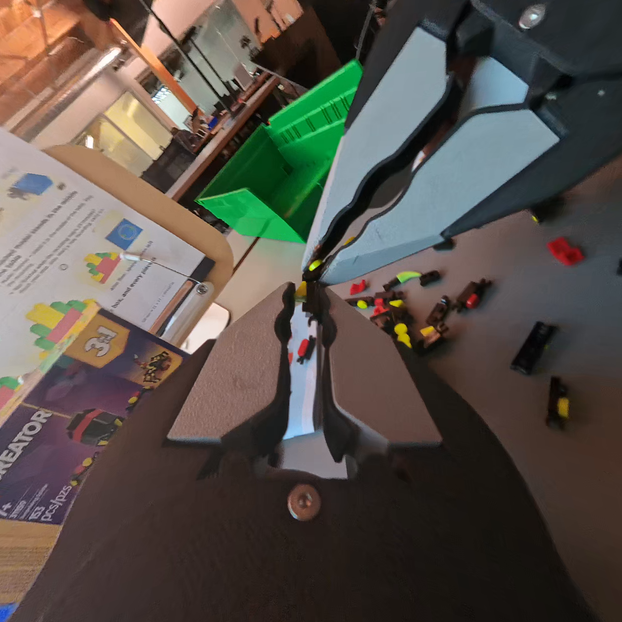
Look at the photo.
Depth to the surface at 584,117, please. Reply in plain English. Around 8.1 centimeters.
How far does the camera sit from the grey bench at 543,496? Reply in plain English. It's roughly 11.2 centimeters from the lens.
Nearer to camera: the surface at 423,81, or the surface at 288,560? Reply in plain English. It's the surface at 288,560.
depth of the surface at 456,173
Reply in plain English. Roughly 9.8 centimeters from the viewpoint.
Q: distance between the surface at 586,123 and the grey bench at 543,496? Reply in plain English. That's roughly 13.6 centimeters.
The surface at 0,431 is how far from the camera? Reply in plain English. Depth: 16.8 centimeters.
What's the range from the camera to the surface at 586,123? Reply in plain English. I'd say 8.1 centimeters.
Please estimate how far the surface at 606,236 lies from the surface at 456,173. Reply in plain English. Looks like 12.5 centimeters.
